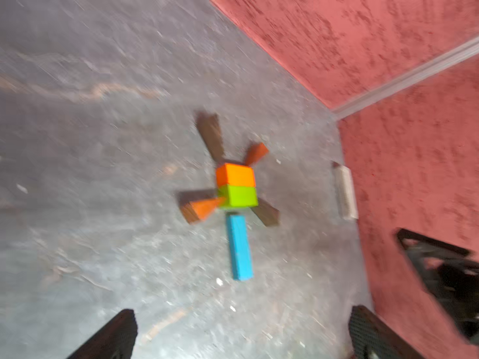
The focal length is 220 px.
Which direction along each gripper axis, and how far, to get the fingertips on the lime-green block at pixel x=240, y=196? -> Left 0.004 m; down 0.068 m; forward 0.238 m.
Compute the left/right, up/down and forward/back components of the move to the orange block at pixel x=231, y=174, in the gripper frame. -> Left 0.018 m; down 0.038 m; forward 0.249 m.
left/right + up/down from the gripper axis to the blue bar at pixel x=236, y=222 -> Left 0.011 m; down 0.103 m.
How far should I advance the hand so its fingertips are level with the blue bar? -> Approx. 0.224 m.
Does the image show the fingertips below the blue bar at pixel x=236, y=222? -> Yes.
